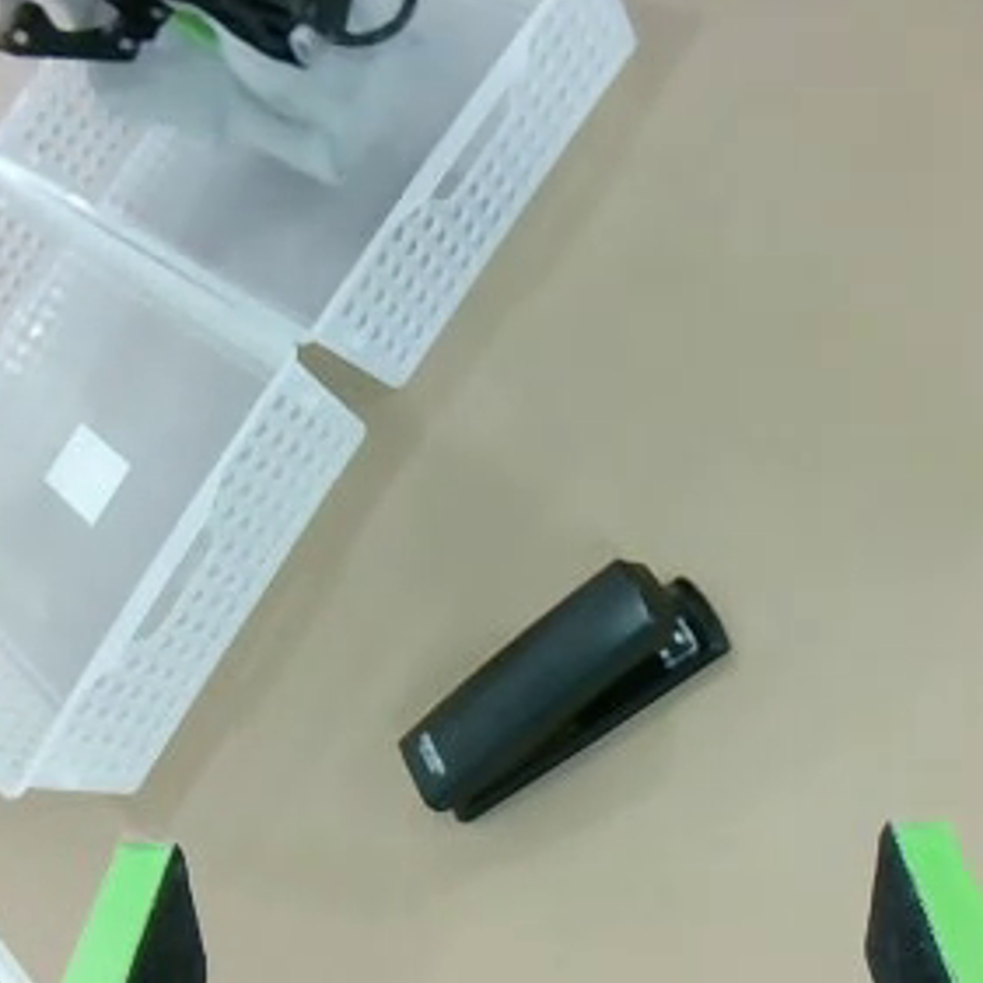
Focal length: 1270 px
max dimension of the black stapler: 0.119 metres
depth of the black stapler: 0.417 metres
